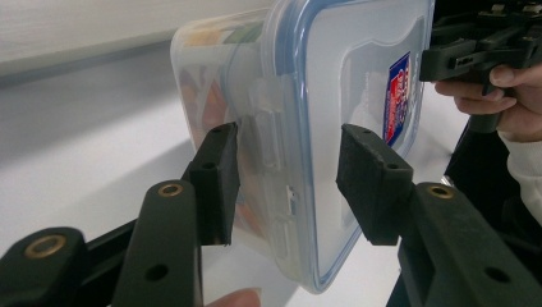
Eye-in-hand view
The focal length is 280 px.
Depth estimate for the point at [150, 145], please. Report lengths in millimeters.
179 mm
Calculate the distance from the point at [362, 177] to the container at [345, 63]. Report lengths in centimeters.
7.0 cm
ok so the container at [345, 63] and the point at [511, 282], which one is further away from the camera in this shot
The container at [345, 63]
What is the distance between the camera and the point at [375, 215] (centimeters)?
8.5 cm
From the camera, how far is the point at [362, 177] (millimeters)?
93 mm
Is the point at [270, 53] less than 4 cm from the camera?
No
